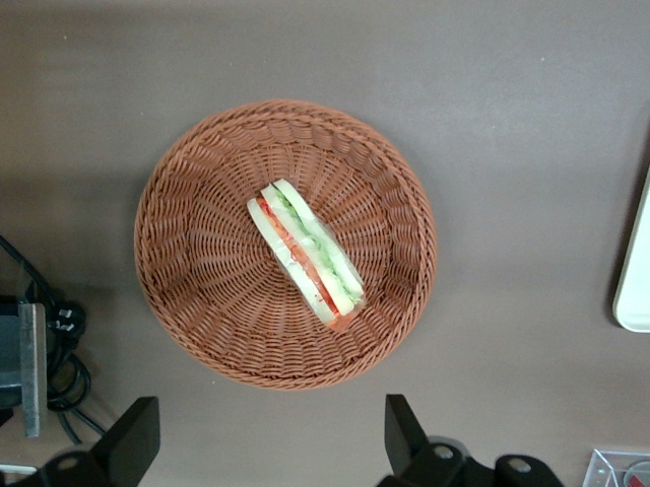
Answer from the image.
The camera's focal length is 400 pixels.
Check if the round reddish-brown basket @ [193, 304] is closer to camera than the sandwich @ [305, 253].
No.
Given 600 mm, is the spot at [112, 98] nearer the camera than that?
Yes.
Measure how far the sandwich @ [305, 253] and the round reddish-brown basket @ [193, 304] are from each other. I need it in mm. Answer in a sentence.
Measured point to point, the sandwich @ [305, 253] and the round reddish-brown basket @ [193, 304] are 160 mm apart.
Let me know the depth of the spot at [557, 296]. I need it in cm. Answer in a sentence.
Relative to the camera, the spot at [557, 296] sits at a depth of 45.3 cm.
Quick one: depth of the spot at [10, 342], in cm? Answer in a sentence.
From the lens, the spot at [10, 342] is about 39.9 cm away.
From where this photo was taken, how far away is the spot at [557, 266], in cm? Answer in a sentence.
The camera sees the spot at [557, 266] at a depth of 44.2 cm.
